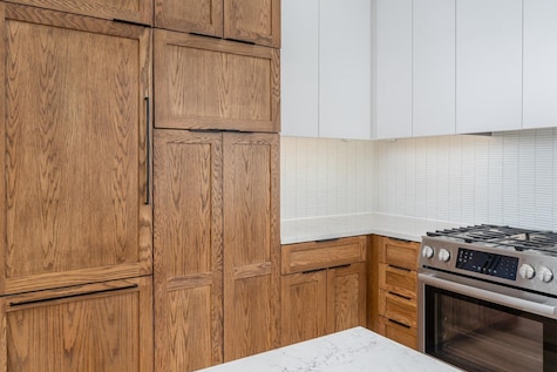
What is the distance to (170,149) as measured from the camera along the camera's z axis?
6.54 ft

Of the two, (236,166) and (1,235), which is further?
(236,166)

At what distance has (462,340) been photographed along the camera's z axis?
215 centimetres

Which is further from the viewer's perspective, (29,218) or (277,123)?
(277,123)

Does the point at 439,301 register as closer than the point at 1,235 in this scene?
No

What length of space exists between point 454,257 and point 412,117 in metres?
0.97

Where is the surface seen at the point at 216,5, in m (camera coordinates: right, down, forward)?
(-0.30, -0.89, 2.09)

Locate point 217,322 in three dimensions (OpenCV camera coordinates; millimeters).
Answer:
(-294, 659, 2145)

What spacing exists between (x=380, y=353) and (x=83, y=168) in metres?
1.39

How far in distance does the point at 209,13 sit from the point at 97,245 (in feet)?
3.90

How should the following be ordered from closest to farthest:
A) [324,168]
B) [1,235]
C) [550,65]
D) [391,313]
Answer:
[1,235]
[550,65]
[391,313]
[324,168]

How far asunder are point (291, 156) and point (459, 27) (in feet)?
4.37

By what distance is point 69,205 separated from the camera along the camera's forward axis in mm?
1788

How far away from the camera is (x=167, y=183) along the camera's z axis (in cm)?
199

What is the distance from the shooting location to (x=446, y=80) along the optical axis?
249 centimetres

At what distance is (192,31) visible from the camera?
203cm

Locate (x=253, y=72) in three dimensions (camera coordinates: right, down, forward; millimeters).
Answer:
(-127, -595, 2233)

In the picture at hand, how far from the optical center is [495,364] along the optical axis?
201cm

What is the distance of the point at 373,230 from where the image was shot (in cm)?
273

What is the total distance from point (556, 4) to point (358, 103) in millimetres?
1257

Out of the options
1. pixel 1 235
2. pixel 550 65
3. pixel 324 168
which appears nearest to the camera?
pixel 1 235

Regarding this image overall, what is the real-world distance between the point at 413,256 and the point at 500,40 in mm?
1264

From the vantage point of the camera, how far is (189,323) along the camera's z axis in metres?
2.07
